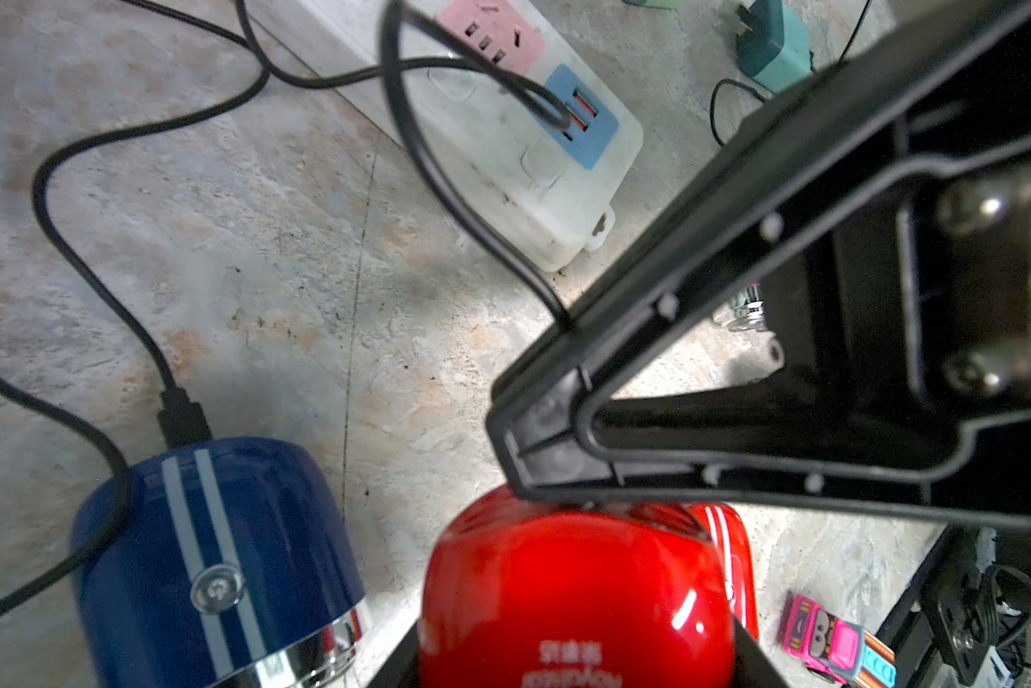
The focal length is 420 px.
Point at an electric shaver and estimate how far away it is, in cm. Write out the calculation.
Pixel: (575, 623)
Edges: (418, 620), (734, 620)
Apparent span = 734 − 418 = 316 px
True span ≈ 5.6 cm
Depth = focal length × true span ÷ apparent span = 420 × 5.6 ÷ 316 = 7.4 cm
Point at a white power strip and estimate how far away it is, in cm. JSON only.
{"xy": [536, 197], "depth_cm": 16.7}
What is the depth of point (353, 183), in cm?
16.2
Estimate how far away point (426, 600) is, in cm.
7.5
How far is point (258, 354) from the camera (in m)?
0.140
